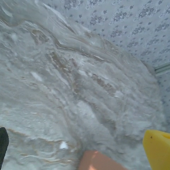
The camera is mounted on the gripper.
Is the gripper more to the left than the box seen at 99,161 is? Yes
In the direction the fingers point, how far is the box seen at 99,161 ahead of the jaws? 13.6 cm
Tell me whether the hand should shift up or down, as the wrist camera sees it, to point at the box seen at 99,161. Down
